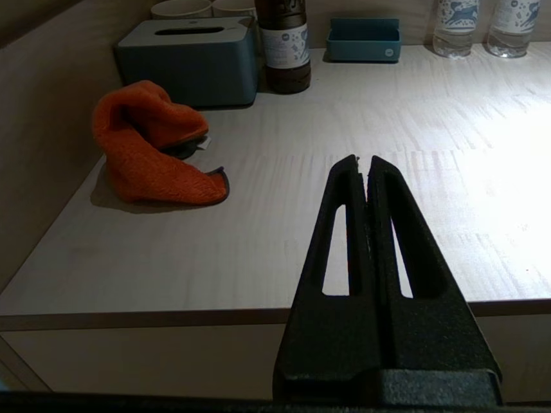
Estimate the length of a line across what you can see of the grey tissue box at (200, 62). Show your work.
Physical span ≈ 16.9 cm
Opposite edges: (118, 65), (255, 61)
Apparent span = sqrt((255 - 118)^2 + (65 - 61)^2) = 137 px
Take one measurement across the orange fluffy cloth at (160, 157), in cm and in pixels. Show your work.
Physical span ≈ 12.0 cm
Opposite edges: (133, 83), (176, 201)
Apparent span = sqrt((176 - 133)^2 + (201 - 83)^2) = 126 px
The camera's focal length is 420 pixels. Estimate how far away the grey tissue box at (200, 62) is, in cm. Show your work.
Distance = focal length * physical span / apparent span = 420 * 16.9 / 137 = 51.8 cm
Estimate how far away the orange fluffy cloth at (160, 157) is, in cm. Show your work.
Distance = focal length * physical span / apparent span = 420 * 12.0 / 126 = 40.0 cm
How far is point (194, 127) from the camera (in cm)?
46.6
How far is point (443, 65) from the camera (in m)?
0.65
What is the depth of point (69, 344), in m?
0.33
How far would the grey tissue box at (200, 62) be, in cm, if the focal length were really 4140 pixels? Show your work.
Distance = focal length * physical span / apparent span = 4140 * 16.9 / 137 = 510.7 cm
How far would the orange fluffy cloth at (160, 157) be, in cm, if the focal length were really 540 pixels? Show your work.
Distance = focal length * physical span / apparent span = 540 * 12.0 / 126 = 51.4 cm
